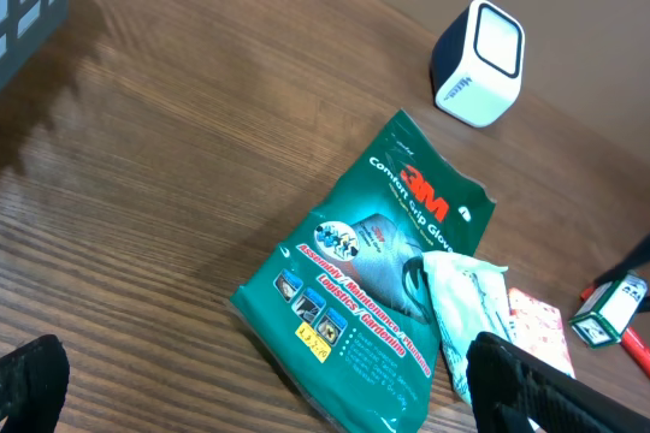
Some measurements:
The gap from the gripper tips to the packet at <334, 304> is around 14 cm.
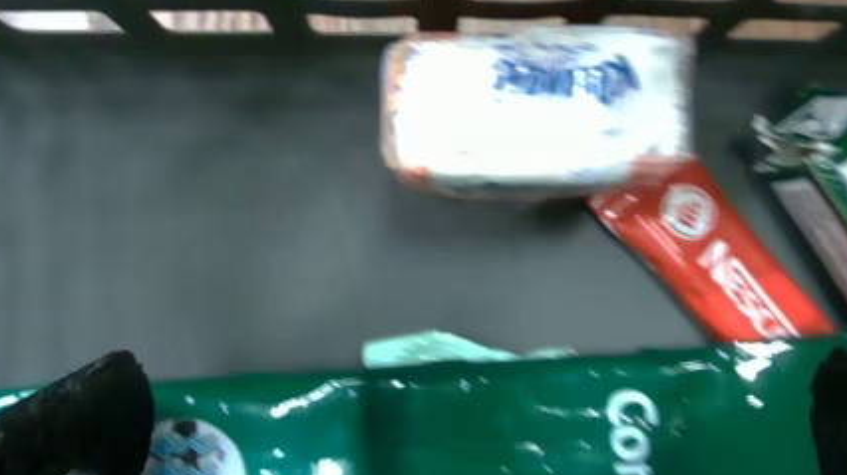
The gap from the gripper tips to the red pack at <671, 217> is around 10 cm.
